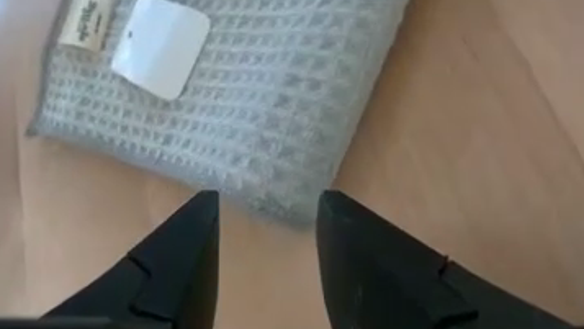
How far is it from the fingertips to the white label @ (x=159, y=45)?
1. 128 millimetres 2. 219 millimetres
1
